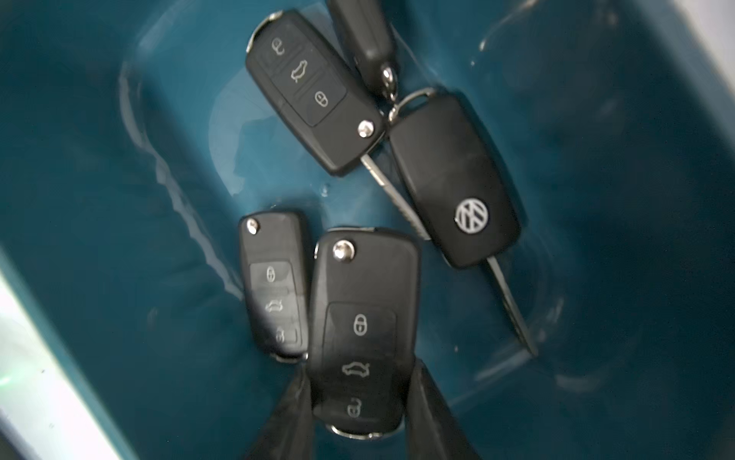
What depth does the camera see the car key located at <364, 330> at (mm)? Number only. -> 76
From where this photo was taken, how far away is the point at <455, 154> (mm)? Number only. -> 100
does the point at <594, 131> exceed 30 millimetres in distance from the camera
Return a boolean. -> true
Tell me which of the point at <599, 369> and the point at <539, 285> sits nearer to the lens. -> point at <599, 369>
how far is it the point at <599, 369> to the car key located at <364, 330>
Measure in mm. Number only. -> 86
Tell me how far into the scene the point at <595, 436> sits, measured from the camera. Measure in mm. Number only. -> 82
